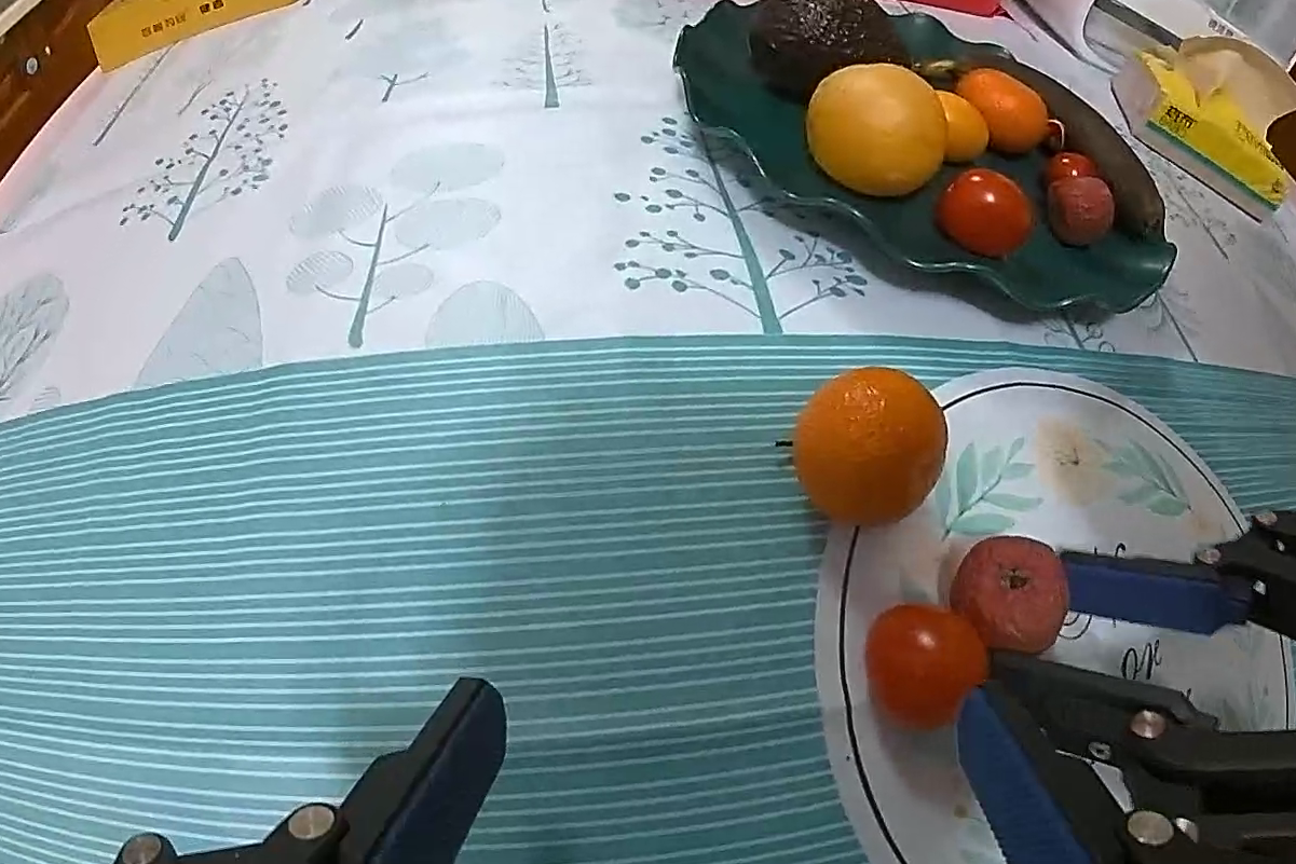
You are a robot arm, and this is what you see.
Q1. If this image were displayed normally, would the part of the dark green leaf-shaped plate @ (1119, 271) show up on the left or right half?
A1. right

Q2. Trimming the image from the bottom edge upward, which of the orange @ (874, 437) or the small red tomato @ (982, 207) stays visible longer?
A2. the small red tomato

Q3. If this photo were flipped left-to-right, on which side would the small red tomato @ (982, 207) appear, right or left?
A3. left

